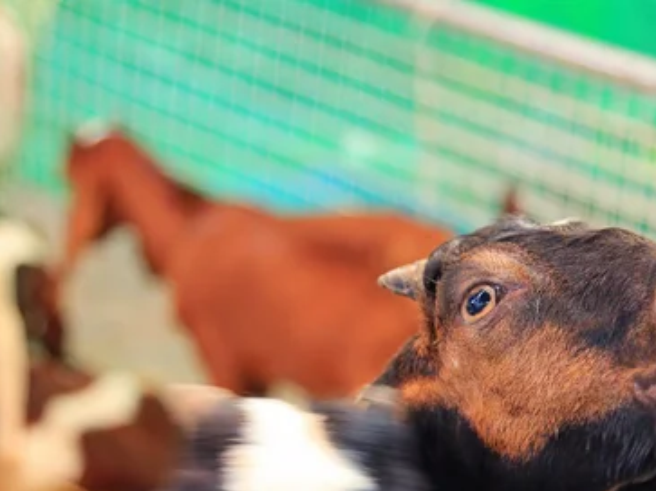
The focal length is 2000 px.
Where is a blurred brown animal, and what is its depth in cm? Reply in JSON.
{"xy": [253, 273], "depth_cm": 283.6}
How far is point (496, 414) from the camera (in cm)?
123.7
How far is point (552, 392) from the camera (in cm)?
121.5
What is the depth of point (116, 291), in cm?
300.2
